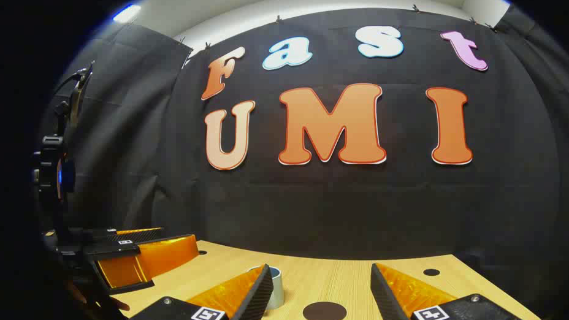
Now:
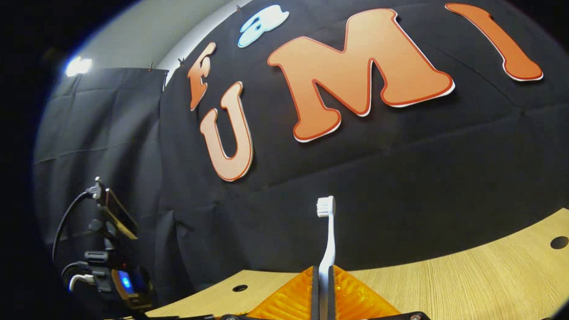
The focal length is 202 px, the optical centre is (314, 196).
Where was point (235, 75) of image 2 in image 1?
[251, 91]
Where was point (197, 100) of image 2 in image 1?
[210, 94]
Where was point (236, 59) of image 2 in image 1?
[257, 75]
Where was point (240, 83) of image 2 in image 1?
[253, 102]
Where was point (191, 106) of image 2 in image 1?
[203, 95]
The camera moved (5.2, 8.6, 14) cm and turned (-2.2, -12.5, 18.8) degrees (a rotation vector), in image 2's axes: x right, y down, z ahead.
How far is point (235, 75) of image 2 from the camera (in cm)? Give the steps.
Match in image 1: (251, 91)
Lens distortion: too large to triangulate
Depth ≈ 53.8 cm
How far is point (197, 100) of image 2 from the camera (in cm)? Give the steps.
Match in image 1: (210, 94)
Lens distortion: too large to triangulate
Depth ≈ 65.8 cm
